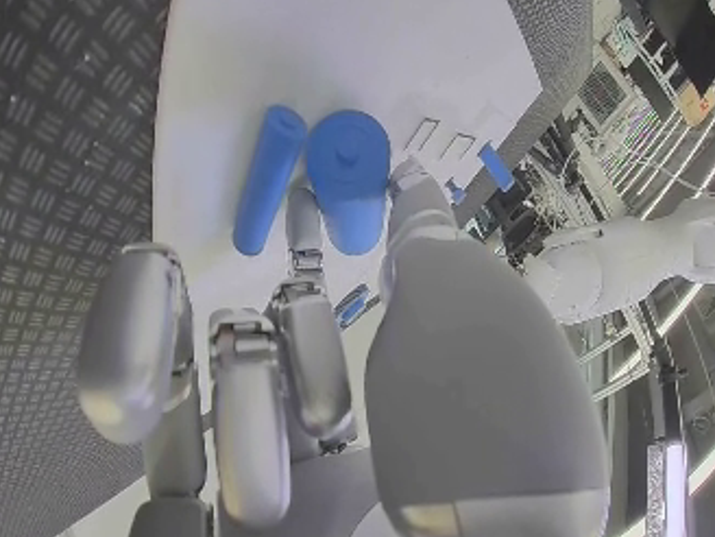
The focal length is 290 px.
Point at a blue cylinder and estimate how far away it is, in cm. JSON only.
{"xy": [280, 140], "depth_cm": 9.0}
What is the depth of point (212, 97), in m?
0.074
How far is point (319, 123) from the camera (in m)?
0.111
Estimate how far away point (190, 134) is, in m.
0.077
